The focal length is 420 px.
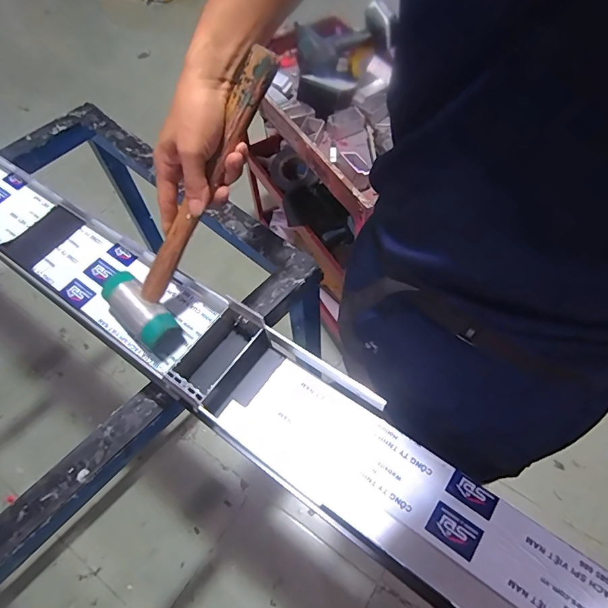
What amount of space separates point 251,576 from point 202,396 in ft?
3.05

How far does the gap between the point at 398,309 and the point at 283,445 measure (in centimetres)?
18.5

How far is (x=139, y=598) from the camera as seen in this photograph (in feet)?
3.62

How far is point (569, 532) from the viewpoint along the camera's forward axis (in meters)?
1.20

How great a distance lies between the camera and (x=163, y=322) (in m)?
0.46

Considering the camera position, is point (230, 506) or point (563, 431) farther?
point (230, 506)

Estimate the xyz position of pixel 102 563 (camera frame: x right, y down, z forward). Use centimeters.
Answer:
(-54.2, 69.9, 114.4)

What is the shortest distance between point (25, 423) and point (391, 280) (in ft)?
4.74

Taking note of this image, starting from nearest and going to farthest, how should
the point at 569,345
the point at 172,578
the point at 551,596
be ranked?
the point at 569,345 → the point at 551,596 → the point at 172,578

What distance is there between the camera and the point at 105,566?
3.742ft

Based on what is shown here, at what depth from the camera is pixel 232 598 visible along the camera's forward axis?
1082mm

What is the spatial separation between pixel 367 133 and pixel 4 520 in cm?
94.0

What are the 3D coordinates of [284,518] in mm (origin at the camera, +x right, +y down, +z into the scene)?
(-56, 598, 1187)

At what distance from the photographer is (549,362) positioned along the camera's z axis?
0.32m

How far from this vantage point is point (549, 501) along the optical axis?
1.25m

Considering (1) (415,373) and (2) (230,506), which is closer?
(1) (415,373)

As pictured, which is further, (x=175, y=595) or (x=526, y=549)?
(x=175, y=595)

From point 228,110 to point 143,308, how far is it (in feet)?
0.74

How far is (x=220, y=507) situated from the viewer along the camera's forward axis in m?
1.21

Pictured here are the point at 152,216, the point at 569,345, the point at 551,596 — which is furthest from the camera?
the point at 152,216

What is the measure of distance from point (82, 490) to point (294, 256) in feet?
1.29

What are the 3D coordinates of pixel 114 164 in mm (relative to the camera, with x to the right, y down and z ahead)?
(-409, -303, 920)

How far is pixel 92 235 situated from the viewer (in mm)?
591
